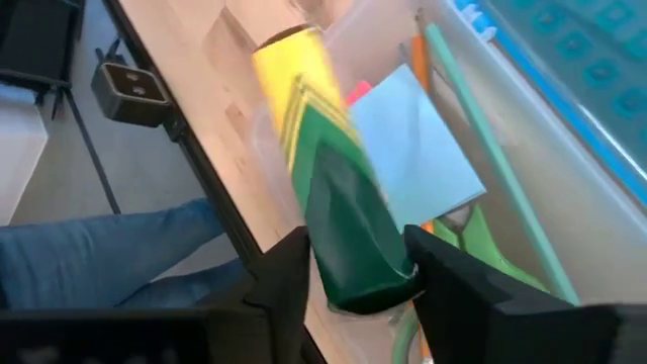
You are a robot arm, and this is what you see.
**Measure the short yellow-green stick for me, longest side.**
3.4 in

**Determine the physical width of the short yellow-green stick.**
0.9 in

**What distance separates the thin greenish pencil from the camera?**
6.1 in

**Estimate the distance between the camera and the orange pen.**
6.9 in

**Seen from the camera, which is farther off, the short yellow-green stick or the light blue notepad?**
the light blue notepad

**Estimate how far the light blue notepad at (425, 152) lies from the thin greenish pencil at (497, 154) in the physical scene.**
1.3 in

